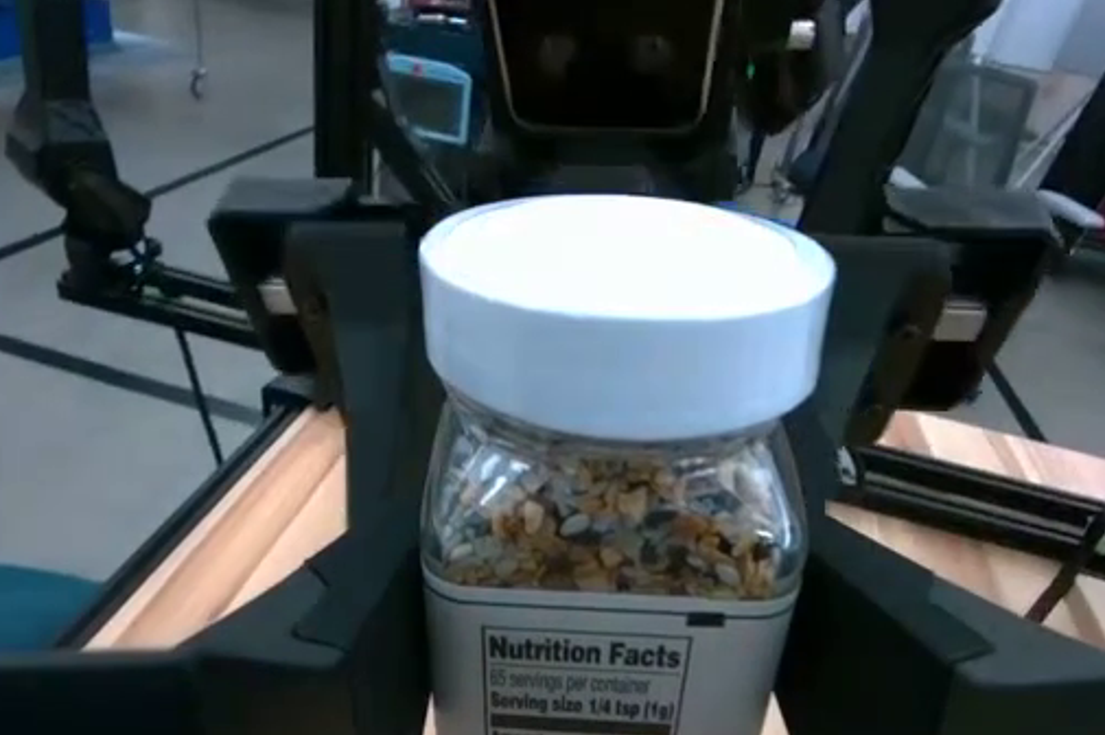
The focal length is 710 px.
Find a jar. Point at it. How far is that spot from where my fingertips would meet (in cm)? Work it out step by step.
Where the fingertips would meet: pixel (599, 509), depth ≈ 10.9 cm
Jar: pixel (626, 309), depth ≈ 6.3 cm
Ahead = object depth - fingertip depth = 6.3 - 10.9 = -4.6 cm
Right of the fingertips ≈ -0.2 cm
Down from the fingertips ≈ -2.6 cm
Straight-line distance = √(ahead² + right² + down²) = √((-4.6)² + (-0.2)² + (-2.6)²) = 5.3 cm
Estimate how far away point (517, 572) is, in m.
0.076
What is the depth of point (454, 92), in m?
2.377
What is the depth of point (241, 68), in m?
4.810
